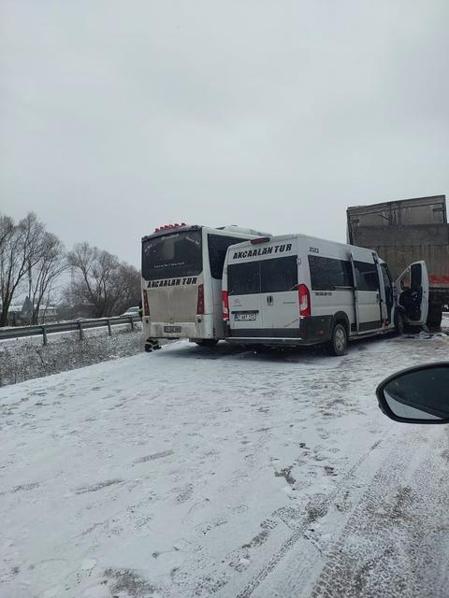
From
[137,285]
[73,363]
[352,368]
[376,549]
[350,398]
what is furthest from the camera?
[137,285]

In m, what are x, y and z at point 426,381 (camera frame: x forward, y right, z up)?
(1.94, 0.94, -0.39)

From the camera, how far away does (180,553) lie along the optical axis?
2.41 m

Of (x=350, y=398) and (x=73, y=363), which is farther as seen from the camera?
(x=73, y=363)

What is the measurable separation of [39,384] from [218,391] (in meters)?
3.23

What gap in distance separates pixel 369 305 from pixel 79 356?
8623mm

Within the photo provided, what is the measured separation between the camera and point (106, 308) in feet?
205

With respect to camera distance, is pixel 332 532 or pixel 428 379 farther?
pixel 332 532

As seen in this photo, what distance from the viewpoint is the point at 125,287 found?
221ft

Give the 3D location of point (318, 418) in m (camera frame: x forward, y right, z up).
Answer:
(4.75, 1.08, -1.37)

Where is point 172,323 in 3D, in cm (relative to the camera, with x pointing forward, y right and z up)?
(962, -120, -57)

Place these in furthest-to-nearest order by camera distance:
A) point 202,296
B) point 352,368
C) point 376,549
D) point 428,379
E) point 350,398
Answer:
point 202,296, point 352,368, point 350,398, point 376,549, point 428,379

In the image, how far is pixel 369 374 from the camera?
7.02 metres

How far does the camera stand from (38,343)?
1573cm

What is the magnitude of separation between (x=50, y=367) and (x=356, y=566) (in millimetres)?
10487

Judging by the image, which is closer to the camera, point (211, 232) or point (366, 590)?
point (366, 590)

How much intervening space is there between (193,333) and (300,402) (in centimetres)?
417

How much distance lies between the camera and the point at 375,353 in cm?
930

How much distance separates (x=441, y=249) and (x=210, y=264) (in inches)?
297

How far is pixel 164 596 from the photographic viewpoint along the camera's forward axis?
6.83ft

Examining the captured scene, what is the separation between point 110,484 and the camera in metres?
3.30

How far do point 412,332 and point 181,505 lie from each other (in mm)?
12108

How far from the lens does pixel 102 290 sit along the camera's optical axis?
66.3 meters
